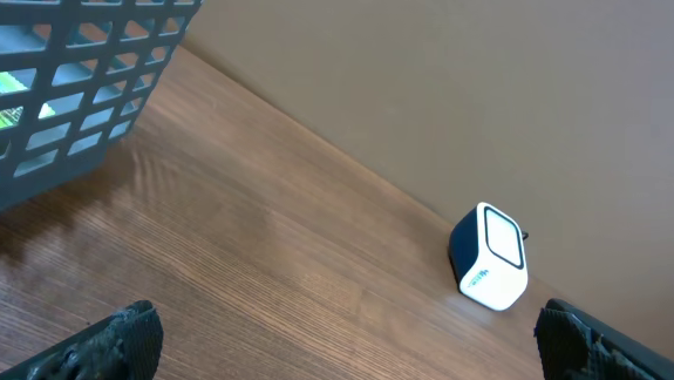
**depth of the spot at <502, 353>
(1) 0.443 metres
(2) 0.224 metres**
(1) 0.443 metres

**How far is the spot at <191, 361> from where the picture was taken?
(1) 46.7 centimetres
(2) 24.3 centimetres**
(2) 24.3 centimetres

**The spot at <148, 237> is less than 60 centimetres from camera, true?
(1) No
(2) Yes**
(2) Yes

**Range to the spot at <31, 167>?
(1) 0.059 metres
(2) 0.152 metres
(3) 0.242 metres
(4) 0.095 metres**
(3) 0.242 metres

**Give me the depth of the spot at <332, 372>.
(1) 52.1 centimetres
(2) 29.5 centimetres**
(2) 29.5 centimetres

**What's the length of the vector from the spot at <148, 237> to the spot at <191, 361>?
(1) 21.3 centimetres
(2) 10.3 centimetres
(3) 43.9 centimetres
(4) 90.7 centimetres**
(2) 10.3 centimetres

